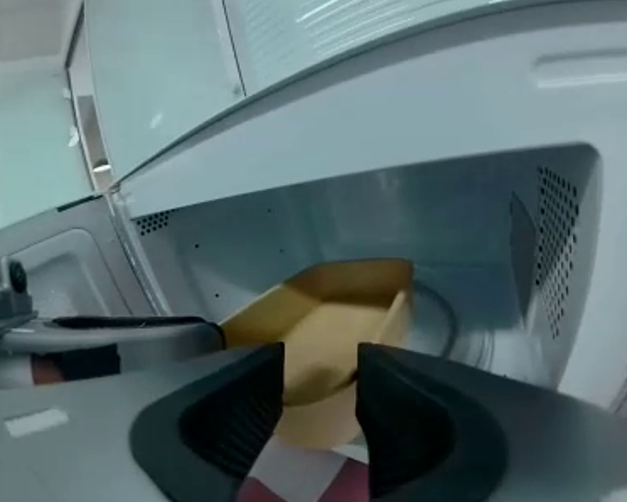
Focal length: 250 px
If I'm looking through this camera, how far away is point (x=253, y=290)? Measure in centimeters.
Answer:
About 34.0 centimeters
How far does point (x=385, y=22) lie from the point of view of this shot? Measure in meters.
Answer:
About 0.288 meters
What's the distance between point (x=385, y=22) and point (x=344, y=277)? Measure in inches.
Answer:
About 15.1 inches
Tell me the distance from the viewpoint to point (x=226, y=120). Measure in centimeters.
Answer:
About 9.5 centimeters
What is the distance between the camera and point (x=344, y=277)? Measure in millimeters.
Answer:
About 210 millimeters
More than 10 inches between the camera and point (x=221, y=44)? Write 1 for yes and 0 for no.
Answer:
1
